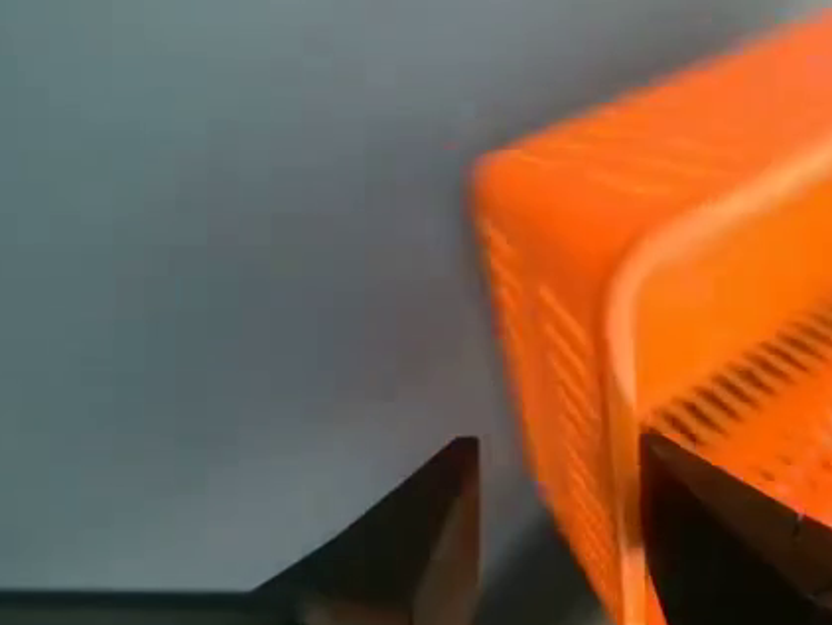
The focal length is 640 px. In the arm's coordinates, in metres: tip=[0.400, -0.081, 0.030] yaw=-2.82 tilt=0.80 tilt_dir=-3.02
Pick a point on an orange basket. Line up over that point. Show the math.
Orange basket: pixel (795, 239)
Going straight down, the gripper lands at: (555, 457)
Offset right in the picture: about 0.112 m
Offset up in the picture: about 0.010 m
Picture right, in the arm's axes = (cos(yaw), sin(yaw)) = (cos(-2.82), sin(-2.82)) = (-0.949, -0.316)
Picture up, in the arm's axes = (-sin(yaw), cos(yaw)) = (0.316, -0.949)
Move = offset right * picture right + offset up * picture up = 0.112 * (-0.949, -0.316) + 0.010 * (0.316, -0.949) = (-0.103, -0.045) m
New position = tip + move = (0.400, -0.081) + (-0.103, -0.045) = (0.297, -0.126) m
Distance to move = sqrt((-0.103)^2 + (-0.045)^2) = 0.112 m
Lined up before the move (within 0.02 m)? 0.112 >= 0.02, so no
